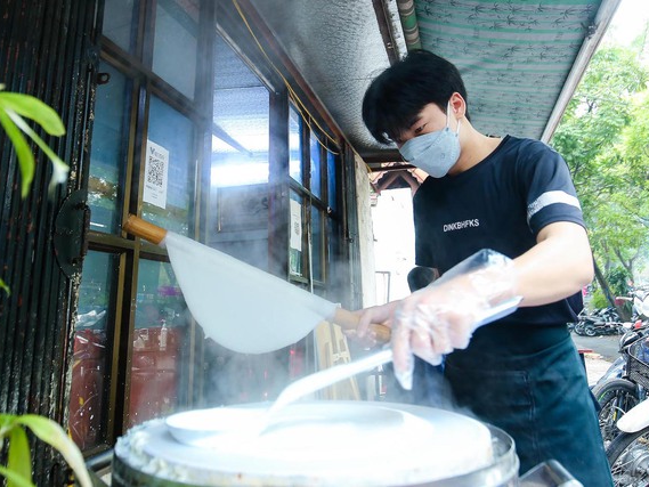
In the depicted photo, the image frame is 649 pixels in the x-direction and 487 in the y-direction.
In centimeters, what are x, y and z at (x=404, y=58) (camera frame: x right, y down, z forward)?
(36, -85, 205)

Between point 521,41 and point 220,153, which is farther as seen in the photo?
point 220,153

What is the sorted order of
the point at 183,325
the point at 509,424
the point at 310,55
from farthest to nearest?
the point at 310,55, the point at 183,325, the point at 509,424

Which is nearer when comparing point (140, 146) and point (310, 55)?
point (140, 146)

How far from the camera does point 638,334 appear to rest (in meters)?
4.19

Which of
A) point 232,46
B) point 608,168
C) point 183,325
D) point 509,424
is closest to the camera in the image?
point 509,424

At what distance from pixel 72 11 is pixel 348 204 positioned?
174 inches

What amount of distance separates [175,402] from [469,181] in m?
1.80

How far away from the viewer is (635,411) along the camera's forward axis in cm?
361

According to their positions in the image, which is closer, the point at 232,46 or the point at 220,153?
the point at 232,46

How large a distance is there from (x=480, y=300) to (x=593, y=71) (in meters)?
22.5

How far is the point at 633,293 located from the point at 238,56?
227 inches

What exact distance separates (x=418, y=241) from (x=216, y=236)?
2.40m

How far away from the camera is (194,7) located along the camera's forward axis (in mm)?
2618

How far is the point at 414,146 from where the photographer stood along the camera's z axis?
80.1 inches

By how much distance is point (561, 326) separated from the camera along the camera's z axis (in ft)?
5.99

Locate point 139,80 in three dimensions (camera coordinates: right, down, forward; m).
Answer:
(-0.86, -0.76, 2.05)

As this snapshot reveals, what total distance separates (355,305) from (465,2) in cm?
343

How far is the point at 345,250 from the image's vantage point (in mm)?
5481

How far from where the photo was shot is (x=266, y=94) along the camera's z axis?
395 cm

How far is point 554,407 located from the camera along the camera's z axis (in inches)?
67.2

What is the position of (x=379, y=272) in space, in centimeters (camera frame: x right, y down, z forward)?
(118, 62, 970)

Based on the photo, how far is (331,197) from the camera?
17.6 feet
